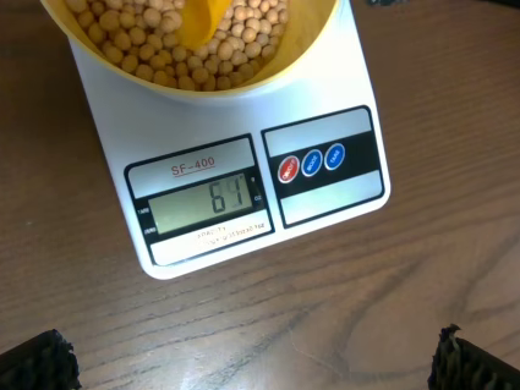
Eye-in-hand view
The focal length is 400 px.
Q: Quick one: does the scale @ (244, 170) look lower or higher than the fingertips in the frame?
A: higher
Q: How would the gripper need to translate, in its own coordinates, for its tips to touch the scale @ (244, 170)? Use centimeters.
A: left: 0.6 / up: 0.3 / forward: 13.1
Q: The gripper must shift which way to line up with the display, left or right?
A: left
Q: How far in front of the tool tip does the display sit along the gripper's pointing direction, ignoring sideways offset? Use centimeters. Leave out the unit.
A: 12.2
